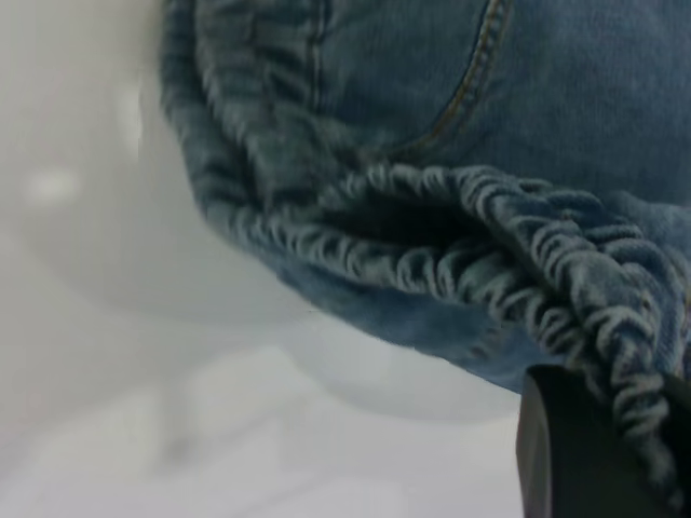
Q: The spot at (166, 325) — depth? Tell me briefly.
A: Maybe 30.5 cm.
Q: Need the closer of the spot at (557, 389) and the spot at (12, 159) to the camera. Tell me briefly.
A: The spot at (557, 389).
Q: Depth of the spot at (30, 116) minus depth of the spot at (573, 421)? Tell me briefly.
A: 16.2 cm more distance.
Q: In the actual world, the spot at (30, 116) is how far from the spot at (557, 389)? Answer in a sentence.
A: I'd say 23.7 cm.
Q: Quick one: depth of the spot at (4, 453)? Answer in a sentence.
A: The depth is 28.6 cm.
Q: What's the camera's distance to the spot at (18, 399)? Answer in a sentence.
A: The depth is 28.4 cm.
